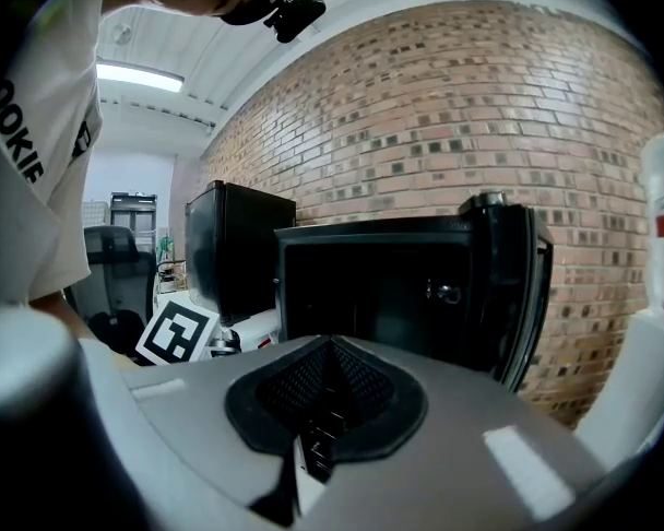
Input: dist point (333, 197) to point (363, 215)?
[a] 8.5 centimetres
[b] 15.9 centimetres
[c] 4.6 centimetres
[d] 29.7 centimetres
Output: [b] 15.9 centimetres
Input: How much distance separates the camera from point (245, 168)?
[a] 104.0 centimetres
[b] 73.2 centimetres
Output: [a] 104.0 centimetres
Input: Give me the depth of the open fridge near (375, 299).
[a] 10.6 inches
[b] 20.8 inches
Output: [b] 20.8 inches
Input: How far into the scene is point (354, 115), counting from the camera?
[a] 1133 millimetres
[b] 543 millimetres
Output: [b] 543 millimetres
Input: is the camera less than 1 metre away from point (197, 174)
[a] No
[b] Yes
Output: [a] No
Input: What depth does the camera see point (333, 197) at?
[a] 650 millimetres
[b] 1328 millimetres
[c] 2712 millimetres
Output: [a] 650 millimetres
